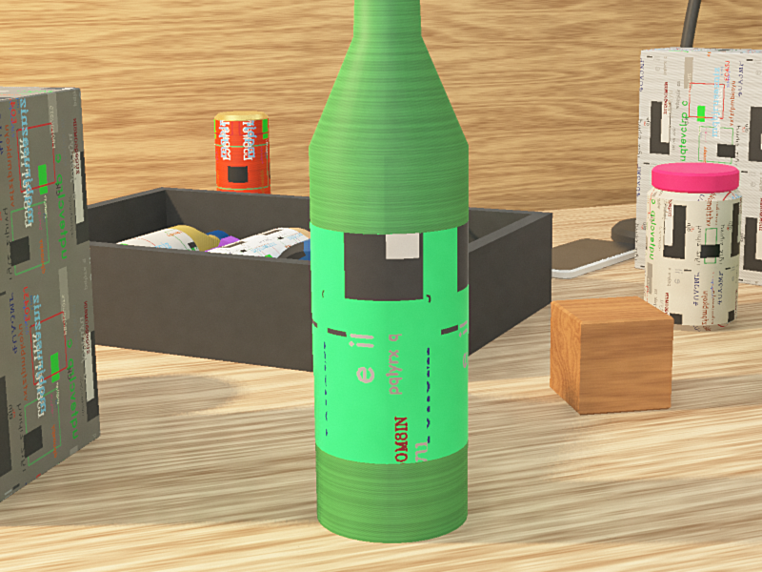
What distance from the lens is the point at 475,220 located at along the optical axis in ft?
3.78

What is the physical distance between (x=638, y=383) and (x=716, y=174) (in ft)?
0.78

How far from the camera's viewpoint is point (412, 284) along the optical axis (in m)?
0.64

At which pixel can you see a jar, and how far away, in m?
[693,244], 1.035 m

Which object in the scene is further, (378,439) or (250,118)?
(250,118)

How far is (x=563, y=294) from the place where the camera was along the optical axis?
3.877 feet

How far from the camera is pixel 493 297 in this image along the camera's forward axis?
3.378 ft

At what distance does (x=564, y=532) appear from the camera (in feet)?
2.23

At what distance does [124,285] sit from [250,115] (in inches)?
14.84

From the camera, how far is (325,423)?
0.67 metres

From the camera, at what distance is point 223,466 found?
777mm

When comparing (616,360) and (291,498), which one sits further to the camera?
(616,360)

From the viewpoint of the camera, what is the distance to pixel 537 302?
112.0 cm

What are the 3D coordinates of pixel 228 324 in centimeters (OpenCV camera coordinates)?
(-10.7, 2.7, 98.1)

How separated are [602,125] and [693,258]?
0.62 meters

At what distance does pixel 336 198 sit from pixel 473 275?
0.36 metres

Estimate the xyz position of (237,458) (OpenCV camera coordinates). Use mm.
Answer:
(-81, 97, 790)

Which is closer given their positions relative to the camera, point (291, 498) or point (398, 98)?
point (398, 98)
